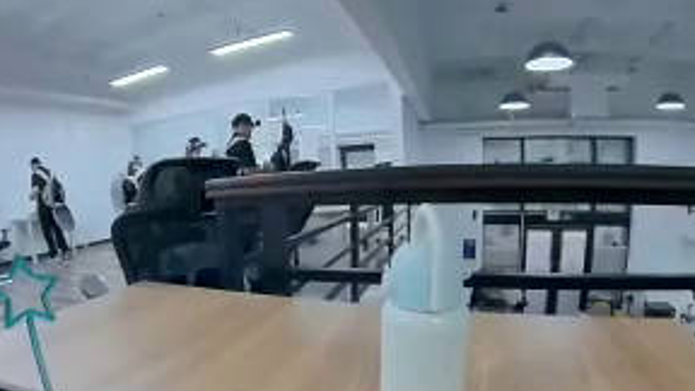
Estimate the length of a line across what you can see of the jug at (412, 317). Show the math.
True size ≈ 7.6 cm
Endpoints: (382, 315), (469, 321)
Size in the image = √((469 − 382)² + (321 − 315)²) = 87 px
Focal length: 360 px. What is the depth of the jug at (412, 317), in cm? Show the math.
Distance from the camera = focal length × true size / size in the image = 360 × 7.6 / 87 = 31.4 cm
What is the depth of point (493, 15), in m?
4.374
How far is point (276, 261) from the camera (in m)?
0.908
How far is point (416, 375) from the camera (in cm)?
29.9
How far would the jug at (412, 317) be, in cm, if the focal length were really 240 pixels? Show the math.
Distance from the camera = focal length × true size / size in the image = 240 × 7.6 / 87 = 21.0 cm
